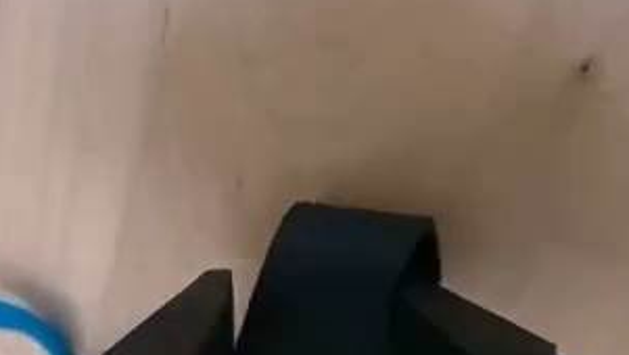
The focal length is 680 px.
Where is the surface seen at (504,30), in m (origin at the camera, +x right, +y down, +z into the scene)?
(0.025, -0.020, 0.093)

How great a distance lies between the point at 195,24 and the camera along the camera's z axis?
9.4 centimetres

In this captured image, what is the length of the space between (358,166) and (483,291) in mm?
29

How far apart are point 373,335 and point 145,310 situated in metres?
0.042

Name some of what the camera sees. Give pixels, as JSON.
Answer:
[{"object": "wide black rubber band", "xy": [352, 234]}]

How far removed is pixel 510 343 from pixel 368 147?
0.035 metres

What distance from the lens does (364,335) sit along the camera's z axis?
9.2 centimetres

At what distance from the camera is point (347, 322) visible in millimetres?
93

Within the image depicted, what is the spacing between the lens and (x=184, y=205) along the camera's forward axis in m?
0.105

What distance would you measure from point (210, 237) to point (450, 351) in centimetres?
4.3

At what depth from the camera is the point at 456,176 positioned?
102 millimetres

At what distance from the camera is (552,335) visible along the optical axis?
11.2 centimetres

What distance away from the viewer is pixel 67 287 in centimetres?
11.1

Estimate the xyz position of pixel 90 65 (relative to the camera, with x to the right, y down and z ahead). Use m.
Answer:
(-0.033, -0.016, 0.096)

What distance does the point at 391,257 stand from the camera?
9.3 centimetres
